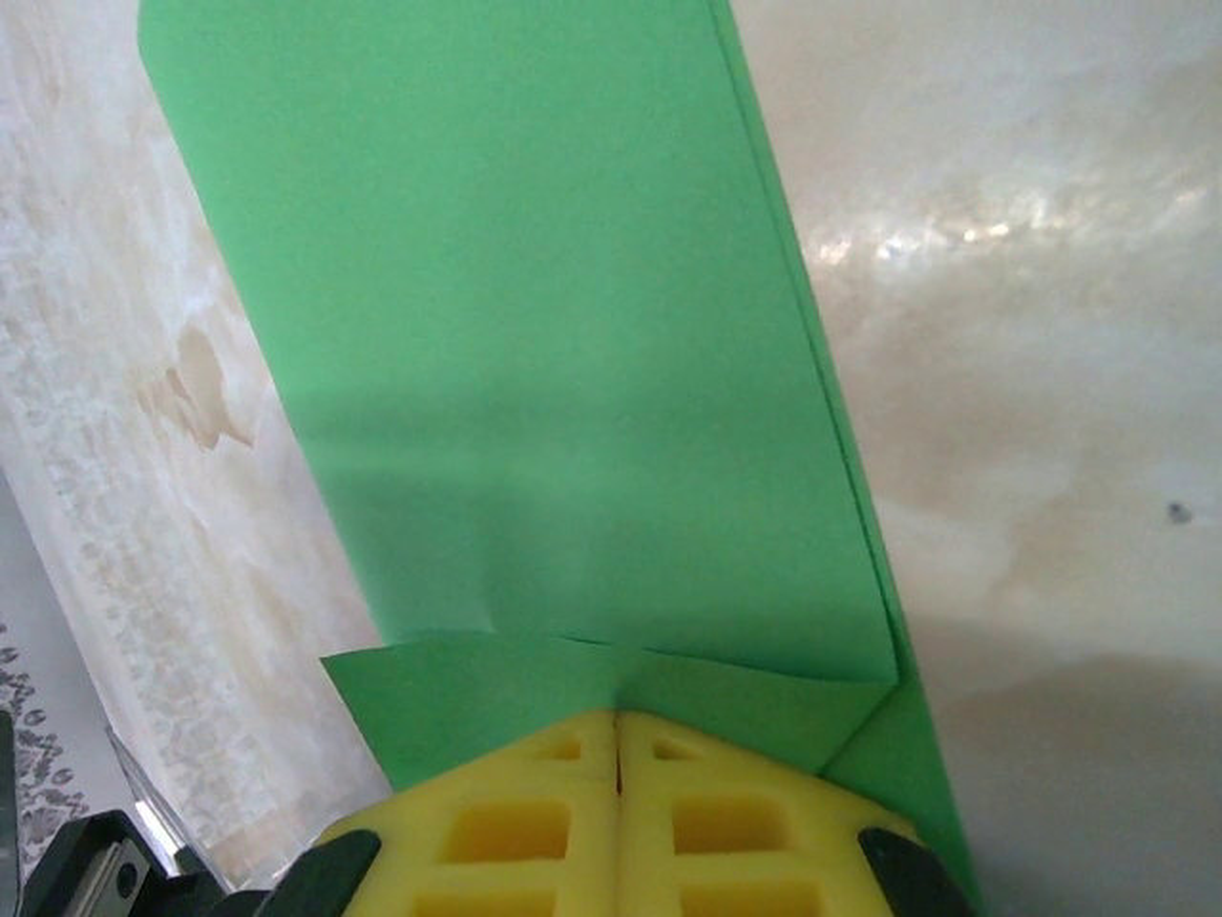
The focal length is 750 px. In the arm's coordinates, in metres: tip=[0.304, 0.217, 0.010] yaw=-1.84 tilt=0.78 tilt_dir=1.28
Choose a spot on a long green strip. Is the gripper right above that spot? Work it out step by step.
Long green strip: pixel (537, 344)
Spot straight below the gripper: (625, 743)
Offset right in the image ≈ -0.012 m
Offset up in the image ≈ 0.050 m
Image right, in the arm's axes = (cos(yaw), sin(yaw)) = (cos(-1.84), sin(-1.84)) = (-0.266, -0.964)
Image up, in the arm's axes = (-sin(yaw), cos(yaw)) = (0.964, -0.266)
Move = offset right · image right + offset up · image up = -0.012 · (-0.266, -0.964) + 0.050 · (0.964, -0.266) = (0.051, -0.002) m
New position = tip + move = (0.304, 0.217) + (0.051, -0.002) = (0.355, 0.215) m
Distance to move = √(0.051² + (-0.002)²) = 0.051 m
Lined up (within 0.02 m)? 0.051 ≥ 0.02, so no
